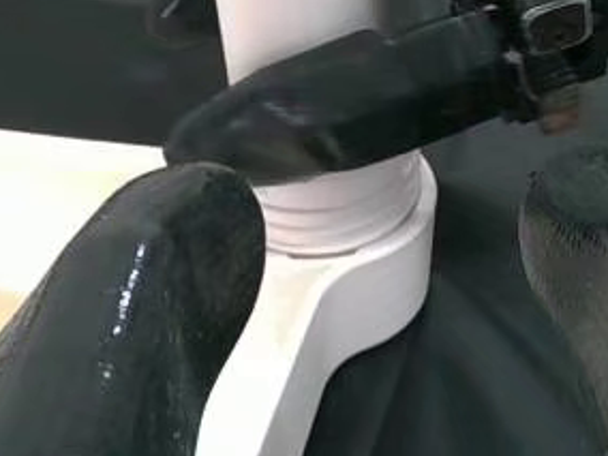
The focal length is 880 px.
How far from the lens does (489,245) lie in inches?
10.06

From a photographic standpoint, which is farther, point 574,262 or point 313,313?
point 313,313

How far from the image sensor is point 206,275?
8.7 cm

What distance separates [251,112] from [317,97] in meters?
0.014

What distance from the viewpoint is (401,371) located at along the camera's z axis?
22.7 cm

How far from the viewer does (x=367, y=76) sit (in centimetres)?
16.9

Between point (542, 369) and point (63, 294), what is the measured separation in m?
0.174

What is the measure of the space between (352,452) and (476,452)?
0.094 feet

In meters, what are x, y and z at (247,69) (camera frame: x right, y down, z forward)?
(-0.013, -0.035, 0.191)

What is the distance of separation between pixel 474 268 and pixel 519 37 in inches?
3.85

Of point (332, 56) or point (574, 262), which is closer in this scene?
point (574, 262)

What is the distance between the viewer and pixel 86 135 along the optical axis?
11.60 inches

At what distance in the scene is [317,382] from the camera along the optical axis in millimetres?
210

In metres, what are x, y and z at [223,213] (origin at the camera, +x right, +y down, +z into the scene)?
(-0.009, -0.002, 0.093)

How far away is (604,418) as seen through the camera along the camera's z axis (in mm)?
83

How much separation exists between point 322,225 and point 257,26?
49 mm

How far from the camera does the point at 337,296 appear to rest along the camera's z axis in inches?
8.25

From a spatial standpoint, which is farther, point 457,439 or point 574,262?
point 457,439

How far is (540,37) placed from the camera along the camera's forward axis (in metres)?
0.158

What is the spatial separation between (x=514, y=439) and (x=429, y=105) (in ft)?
0.286

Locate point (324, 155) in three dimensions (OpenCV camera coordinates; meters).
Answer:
(0.004, -0.015, 0.173)
